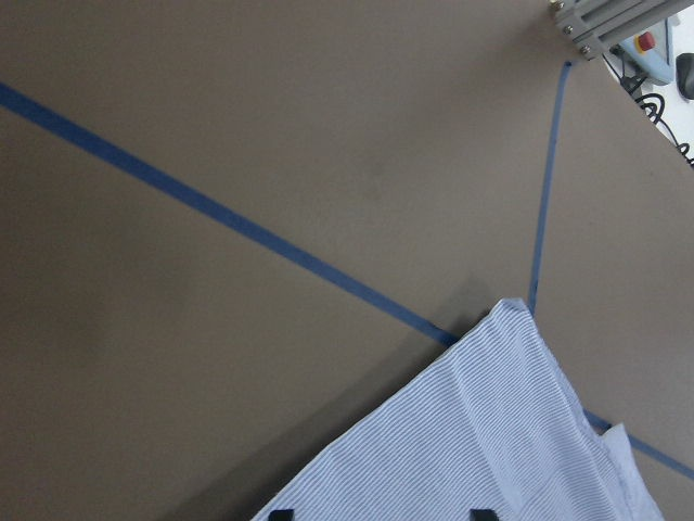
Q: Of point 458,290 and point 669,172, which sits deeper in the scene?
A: point 669,172
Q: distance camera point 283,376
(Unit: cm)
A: about 27.5 cm
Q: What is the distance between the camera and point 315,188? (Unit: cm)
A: about 30.8 cm
